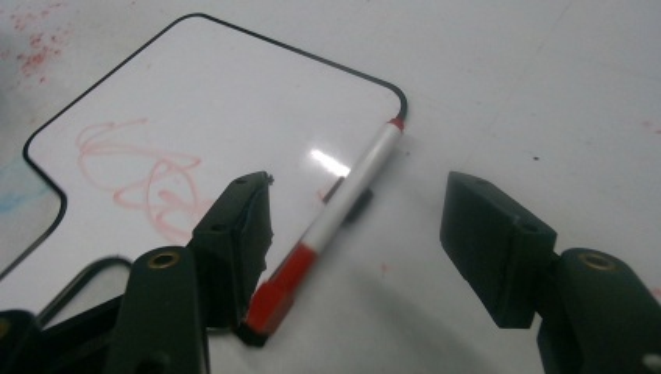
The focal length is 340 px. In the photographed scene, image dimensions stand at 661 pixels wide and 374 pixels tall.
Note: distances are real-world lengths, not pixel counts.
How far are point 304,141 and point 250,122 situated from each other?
0.038m

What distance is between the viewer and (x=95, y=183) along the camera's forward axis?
0.194 meters

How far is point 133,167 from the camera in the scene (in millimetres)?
195

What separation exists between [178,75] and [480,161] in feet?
0.657

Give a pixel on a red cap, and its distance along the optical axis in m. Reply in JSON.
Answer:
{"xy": [284, 285], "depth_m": 0.142}

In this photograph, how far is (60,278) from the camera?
0.166 metres

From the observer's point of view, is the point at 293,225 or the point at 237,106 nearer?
the point at 293,225

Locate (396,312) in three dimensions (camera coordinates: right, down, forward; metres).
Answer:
(0.027, 0.050, 0.137)

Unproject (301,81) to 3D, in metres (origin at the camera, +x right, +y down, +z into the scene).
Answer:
(-0.017, -0.066, 0.208)

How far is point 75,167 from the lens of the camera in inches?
7.99

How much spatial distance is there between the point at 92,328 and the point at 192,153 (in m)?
0.142

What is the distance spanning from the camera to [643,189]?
14.5cm

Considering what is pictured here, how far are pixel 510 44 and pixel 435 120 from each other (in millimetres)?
74

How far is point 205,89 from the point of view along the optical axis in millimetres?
219

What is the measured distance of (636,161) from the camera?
0.498ft

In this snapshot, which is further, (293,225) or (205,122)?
(205,122)

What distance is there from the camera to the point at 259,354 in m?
0.137
